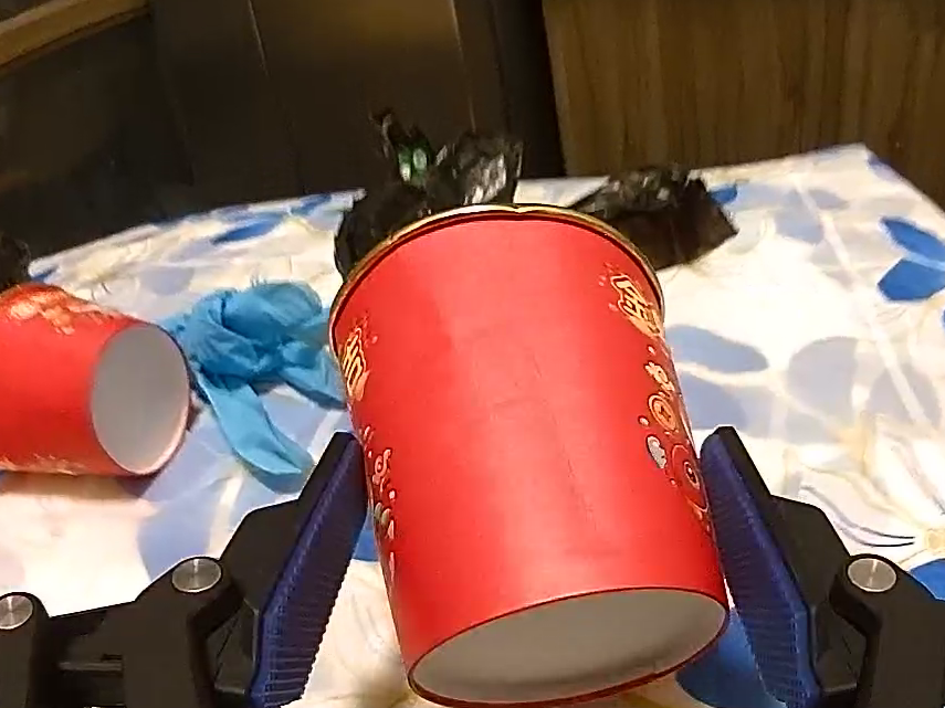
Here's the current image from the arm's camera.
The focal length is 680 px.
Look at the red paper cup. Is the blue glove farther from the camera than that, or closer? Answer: Farther
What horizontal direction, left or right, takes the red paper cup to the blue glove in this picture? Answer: Left
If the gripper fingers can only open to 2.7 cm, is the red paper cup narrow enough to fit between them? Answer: No
